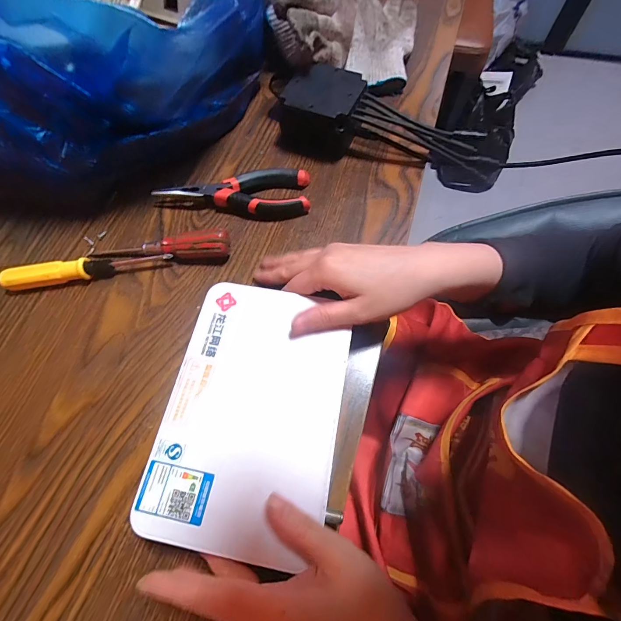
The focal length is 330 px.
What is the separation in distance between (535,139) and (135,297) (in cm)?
187.5

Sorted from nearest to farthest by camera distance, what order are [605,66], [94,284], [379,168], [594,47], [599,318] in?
[599,318], [94,284], [379,168], [605,66], [594,47]

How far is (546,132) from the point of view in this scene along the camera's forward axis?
1.488m

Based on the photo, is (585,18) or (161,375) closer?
(161,375)

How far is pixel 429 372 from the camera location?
0.398 meters

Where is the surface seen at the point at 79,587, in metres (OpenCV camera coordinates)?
(-0.156, 0.187, 0.222)

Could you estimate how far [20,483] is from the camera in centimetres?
25.0

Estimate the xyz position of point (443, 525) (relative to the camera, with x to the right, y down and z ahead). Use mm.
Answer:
(132, 213, 326)

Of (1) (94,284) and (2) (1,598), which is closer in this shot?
(2) (1,598)

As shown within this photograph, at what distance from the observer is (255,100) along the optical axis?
413 millimetres

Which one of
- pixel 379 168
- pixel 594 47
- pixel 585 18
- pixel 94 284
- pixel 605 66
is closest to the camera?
pixel 94 284

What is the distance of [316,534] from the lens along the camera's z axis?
192mm

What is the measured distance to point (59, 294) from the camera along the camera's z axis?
0.313m

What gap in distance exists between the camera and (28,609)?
21.6 centimetres

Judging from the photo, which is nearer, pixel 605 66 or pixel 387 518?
pixel 387 518

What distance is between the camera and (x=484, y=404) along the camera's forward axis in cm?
39.1

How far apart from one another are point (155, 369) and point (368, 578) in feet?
0.710

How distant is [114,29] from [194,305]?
0.213 meters

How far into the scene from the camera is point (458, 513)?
325 millimetres

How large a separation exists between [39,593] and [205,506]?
0.131 meters

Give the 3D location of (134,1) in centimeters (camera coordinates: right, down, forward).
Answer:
(-15.4, -27.1, 28.8)

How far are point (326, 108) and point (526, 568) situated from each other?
1.304 ft
